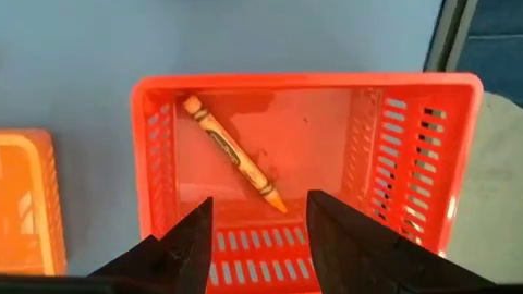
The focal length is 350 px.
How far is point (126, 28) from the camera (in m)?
0.183
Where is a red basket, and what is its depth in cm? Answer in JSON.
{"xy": [354, 135], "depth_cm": 21.4}
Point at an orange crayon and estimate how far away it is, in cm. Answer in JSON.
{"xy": [209, 124], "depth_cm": 19.5}
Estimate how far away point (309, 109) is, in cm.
20.8
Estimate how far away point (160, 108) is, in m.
0.175
